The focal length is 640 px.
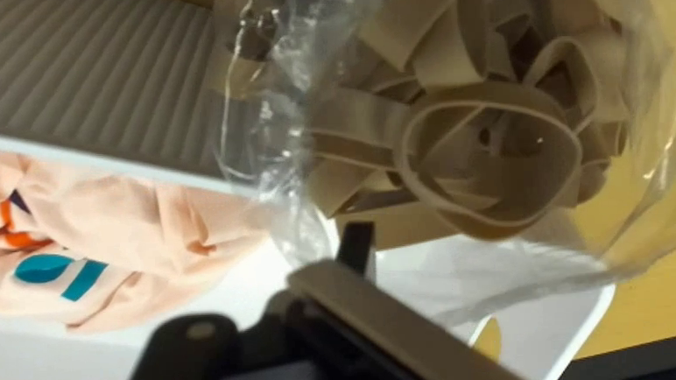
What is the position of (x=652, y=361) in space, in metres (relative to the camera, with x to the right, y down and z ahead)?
(0.276, 0.152, 0.542)

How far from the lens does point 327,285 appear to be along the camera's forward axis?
4.55 inches

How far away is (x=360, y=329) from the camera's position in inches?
4.01

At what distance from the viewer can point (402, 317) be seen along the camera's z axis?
10.3 centimetres

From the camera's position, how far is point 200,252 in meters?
0.357

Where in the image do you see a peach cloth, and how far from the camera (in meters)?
(137,221), 0.354 meters

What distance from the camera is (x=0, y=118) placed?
0.219m

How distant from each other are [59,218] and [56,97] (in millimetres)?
132

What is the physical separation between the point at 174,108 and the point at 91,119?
32 mm

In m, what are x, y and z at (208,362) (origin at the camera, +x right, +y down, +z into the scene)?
(-0.019, 0.026, 0.101)

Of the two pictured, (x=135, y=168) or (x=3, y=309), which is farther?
(x=3, y=309)

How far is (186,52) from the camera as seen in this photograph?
0.969ft

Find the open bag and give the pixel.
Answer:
(433, 12)

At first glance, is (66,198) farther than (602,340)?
No

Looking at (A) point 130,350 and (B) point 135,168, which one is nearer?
(B) point 135,168

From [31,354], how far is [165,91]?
0.298 m

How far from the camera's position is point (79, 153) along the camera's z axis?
215 millimetres

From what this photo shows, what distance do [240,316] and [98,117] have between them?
0.279 metres

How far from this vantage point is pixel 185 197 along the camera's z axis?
1.113 ft
